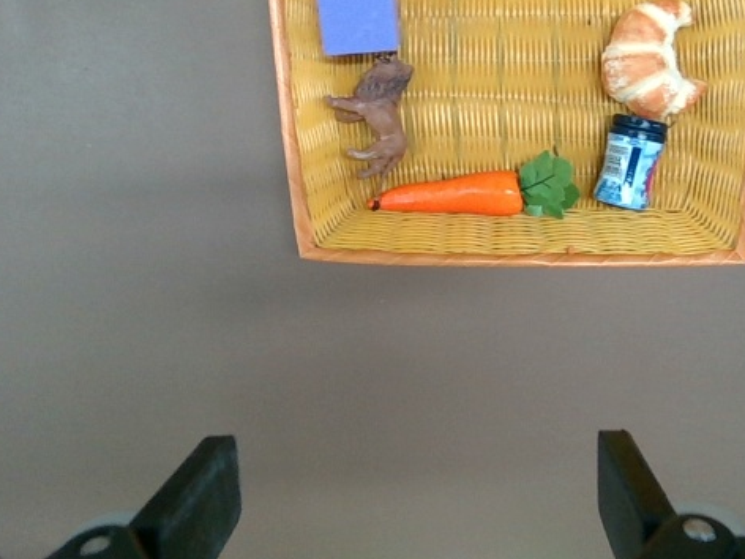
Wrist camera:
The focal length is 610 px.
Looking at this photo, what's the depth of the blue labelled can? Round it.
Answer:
roughly 52 centimetres
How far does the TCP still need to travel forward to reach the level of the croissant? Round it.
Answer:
roughly 36 centimetres
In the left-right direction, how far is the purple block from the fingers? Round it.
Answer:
left by 7 centimetres
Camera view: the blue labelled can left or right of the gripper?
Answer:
right
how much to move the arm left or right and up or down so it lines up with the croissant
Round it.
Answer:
right by 16 centimetres, then up by 14 centimetres
